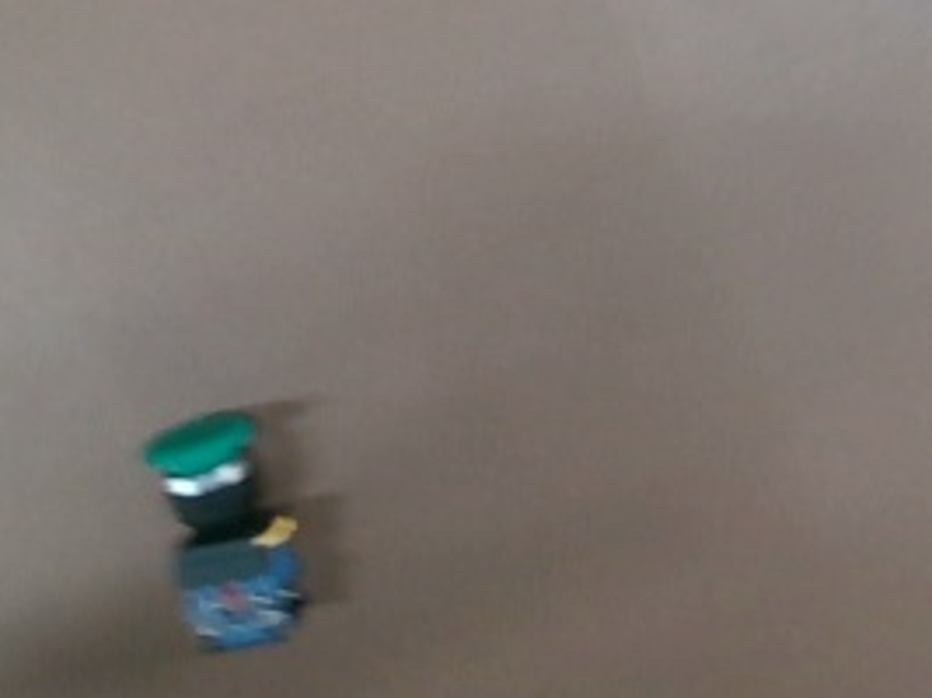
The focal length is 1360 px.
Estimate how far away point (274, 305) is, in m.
0.480
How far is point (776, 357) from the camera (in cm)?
47.2
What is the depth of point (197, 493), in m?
0.466
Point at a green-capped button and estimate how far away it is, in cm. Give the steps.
Location: (193, 448)
Opposite edges: (146, 464), (255, 427)
Span in the image = √((255 - 146)² + (464 - 427)²) = 115 px
Actual span ≈ 3.8 cm
Depth = focal length × actual span / span in the image = 1360 × 3.8 / 115 = 44.9 cm
